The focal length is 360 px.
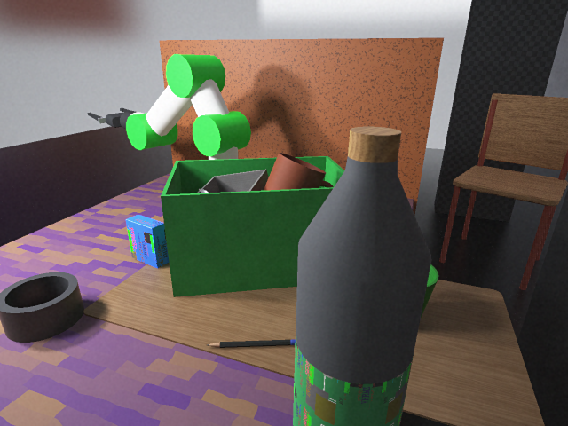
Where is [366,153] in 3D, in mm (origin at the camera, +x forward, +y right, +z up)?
(208, 48, 34)

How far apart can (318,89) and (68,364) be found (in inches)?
32.87

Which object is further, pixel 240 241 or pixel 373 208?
pixel 240 241

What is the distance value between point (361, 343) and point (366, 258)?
0.184ft

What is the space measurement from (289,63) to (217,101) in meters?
0.281

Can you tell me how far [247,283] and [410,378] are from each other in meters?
0.274

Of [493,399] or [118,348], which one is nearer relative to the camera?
[493,399]

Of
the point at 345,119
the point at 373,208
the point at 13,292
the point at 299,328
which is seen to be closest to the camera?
the point at 373,208

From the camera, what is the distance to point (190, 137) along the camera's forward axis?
3.862ft

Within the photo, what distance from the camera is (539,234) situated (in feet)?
5.289

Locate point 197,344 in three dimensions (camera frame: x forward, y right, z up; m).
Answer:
(0.476, -0.114, -0.174)

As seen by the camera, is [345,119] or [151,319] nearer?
[151,319]

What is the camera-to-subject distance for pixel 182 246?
1.774 ft

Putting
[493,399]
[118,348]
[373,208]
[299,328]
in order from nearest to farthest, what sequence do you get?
1. [373,208]
2. [299,328]
3. [493,399]
4. [118,348]

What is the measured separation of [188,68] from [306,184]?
0.419 m

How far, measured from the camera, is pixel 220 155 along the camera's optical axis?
2.746 feet

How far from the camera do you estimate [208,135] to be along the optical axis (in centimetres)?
81.0

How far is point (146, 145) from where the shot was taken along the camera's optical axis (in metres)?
0.963

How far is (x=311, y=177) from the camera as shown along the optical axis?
569 millimetres

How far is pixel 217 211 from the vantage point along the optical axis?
1.735 ft

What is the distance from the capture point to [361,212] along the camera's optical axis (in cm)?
21.1

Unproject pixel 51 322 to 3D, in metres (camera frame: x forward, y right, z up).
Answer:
(0.484, -0.312, -0.147)

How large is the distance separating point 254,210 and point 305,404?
12.28 inches
